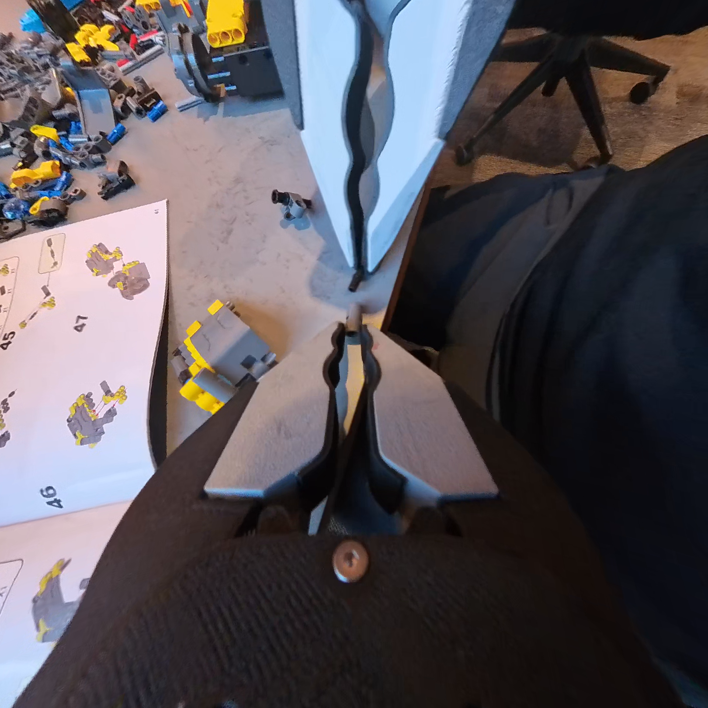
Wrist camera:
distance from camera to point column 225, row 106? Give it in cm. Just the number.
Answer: 22.1
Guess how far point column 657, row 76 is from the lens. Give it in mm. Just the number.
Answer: 932
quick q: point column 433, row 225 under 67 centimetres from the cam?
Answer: Yes.
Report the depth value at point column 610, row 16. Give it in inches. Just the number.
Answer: 8.0
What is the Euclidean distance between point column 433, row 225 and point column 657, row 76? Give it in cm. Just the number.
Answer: 130.2
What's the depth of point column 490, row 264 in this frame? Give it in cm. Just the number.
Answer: 26.4
